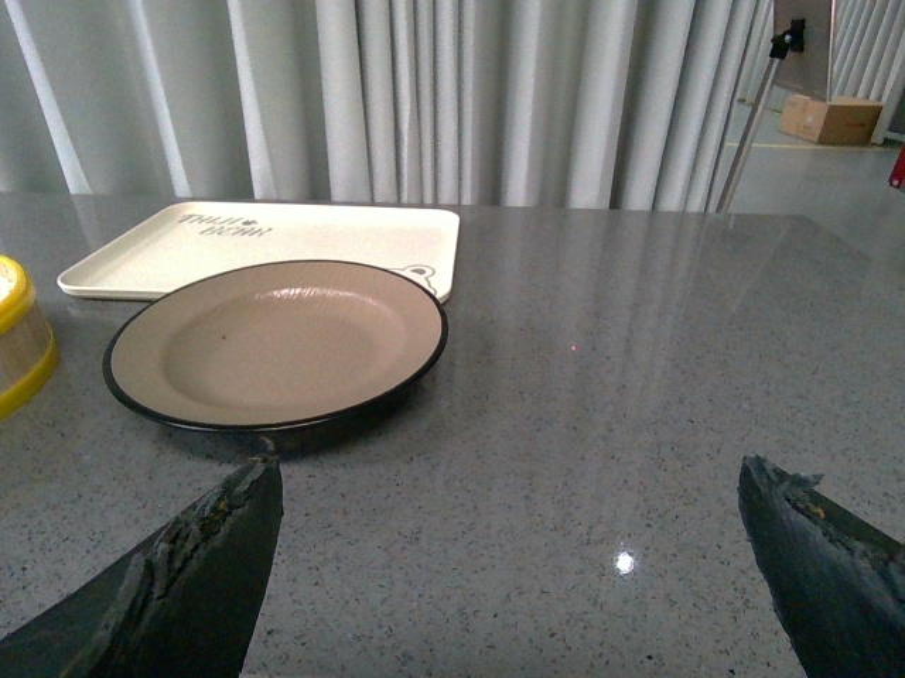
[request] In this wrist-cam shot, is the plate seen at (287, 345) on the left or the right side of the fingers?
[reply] left
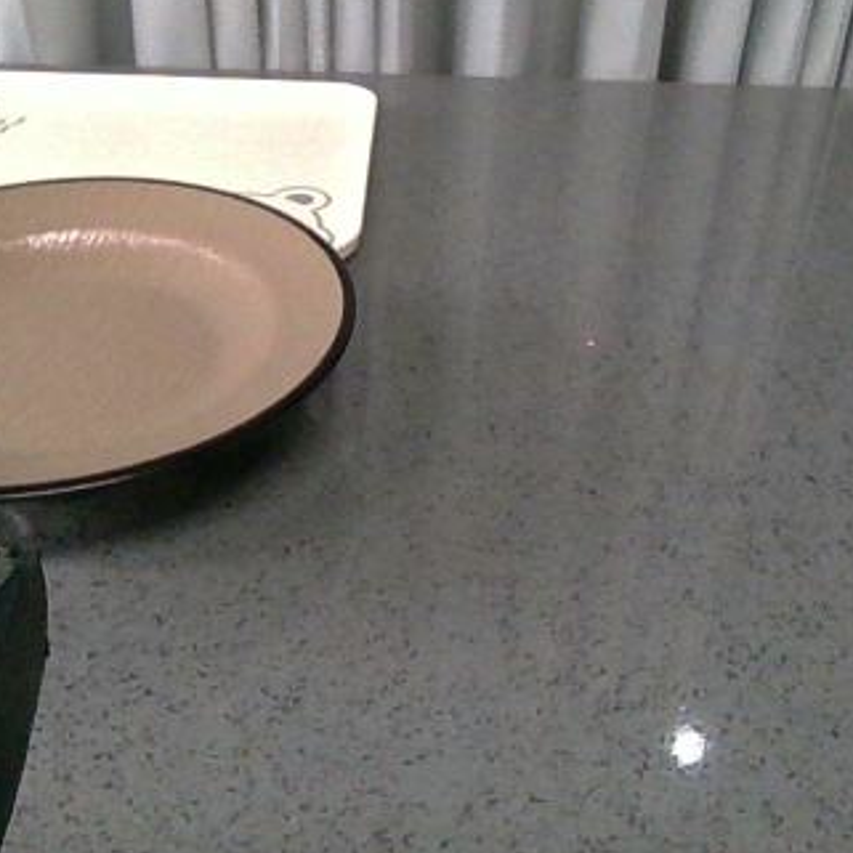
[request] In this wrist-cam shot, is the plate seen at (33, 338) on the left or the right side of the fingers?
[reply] left
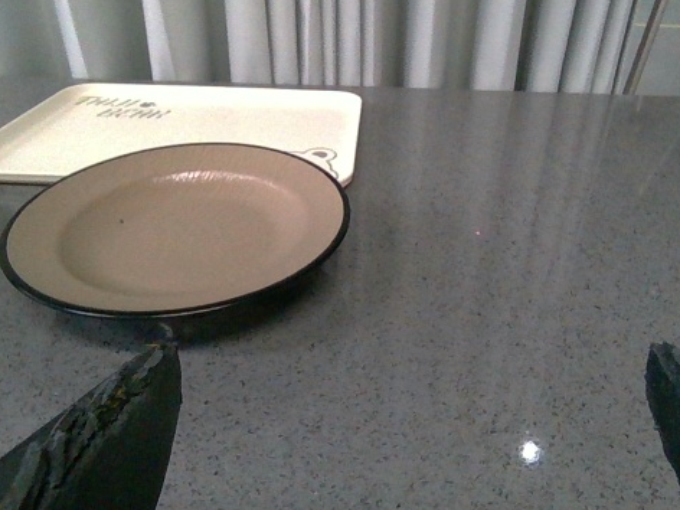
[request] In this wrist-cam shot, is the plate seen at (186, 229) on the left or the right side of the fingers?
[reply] left
